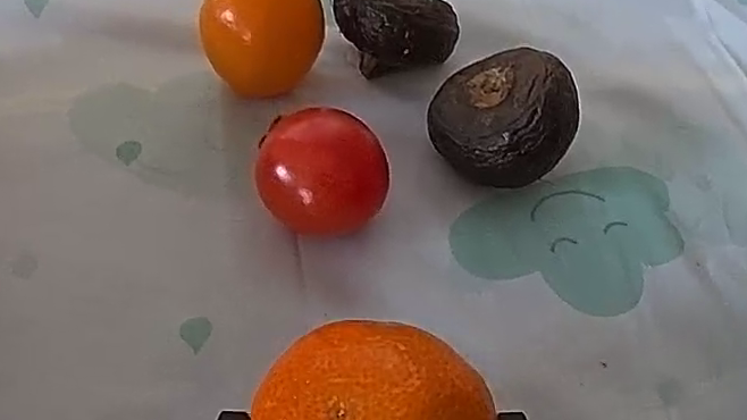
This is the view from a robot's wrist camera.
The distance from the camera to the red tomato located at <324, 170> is 6.1 in.
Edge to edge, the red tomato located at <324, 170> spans 1.2 in.
